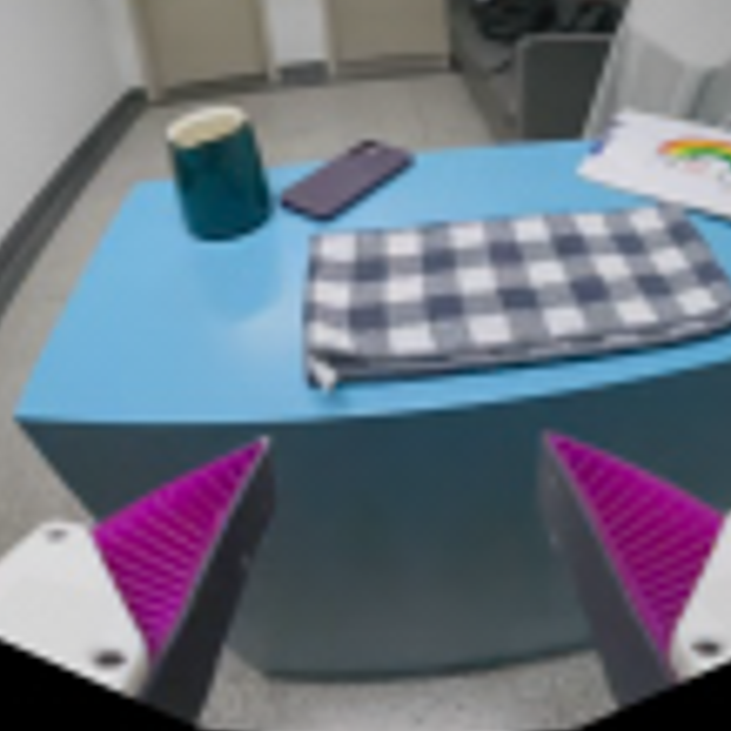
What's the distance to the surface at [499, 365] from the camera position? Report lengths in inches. 17.5 inches
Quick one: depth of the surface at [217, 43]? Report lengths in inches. 136.6 inches
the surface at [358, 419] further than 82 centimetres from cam no
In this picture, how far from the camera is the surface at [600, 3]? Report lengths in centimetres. 203.7 centimetres
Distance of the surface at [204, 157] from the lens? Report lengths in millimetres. 545 millimetres
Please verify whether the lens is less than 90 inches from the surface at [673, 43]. yes
